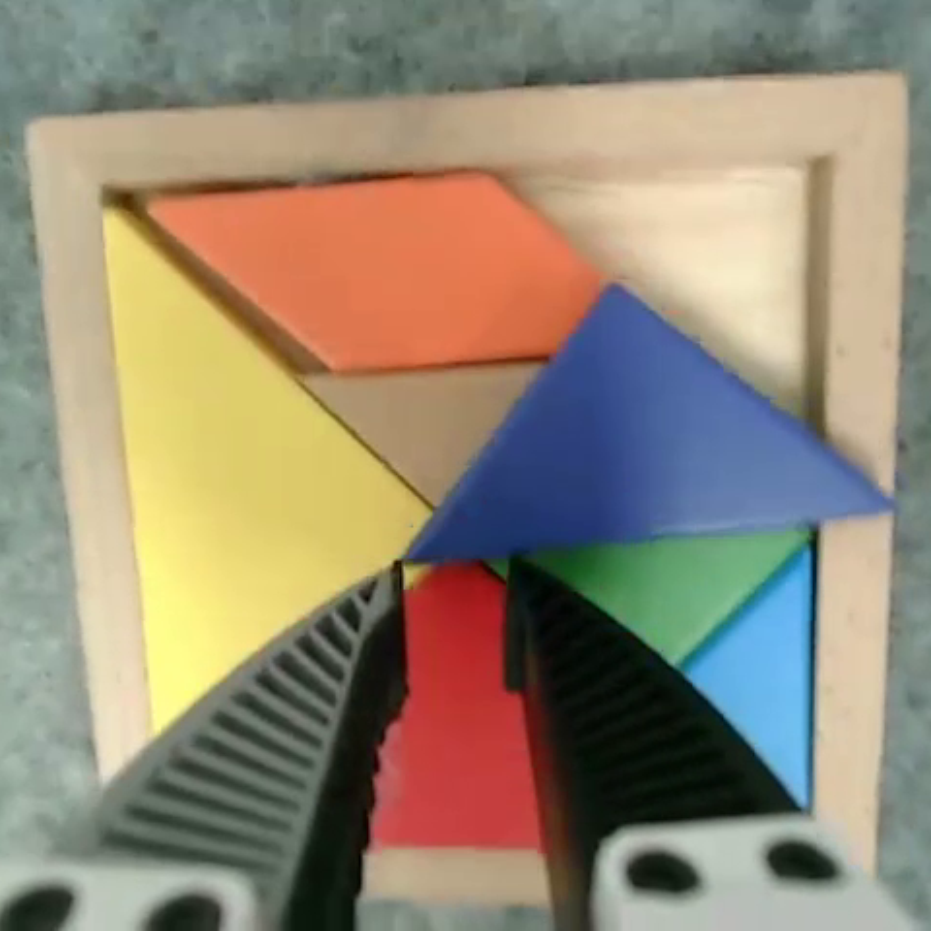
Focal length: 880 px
Input: What's the actual width across the orange parallelogram?
(A) 0.026 m
(B) 0.051 m
(C) 0.072 m
(D) 0.036 m
Output: (A)
Input: Tell me the distance from the camera to the green triangle at (662, 582).
(A) 0.062 m
(B) 0.126 m
Output: (B)
Input: Find the depth of the light blue triangle at (759, 672).
(A) 0.128 m
(B) 0.265 m
Output: (A)
Input: What depth would a depth sensor at the camera report for the yellow triangle at (214, 505)?
(A) 0.398 m
(B) 0.226 m
(C) 0.128 m
(D) 0.073 m
Output: (C)
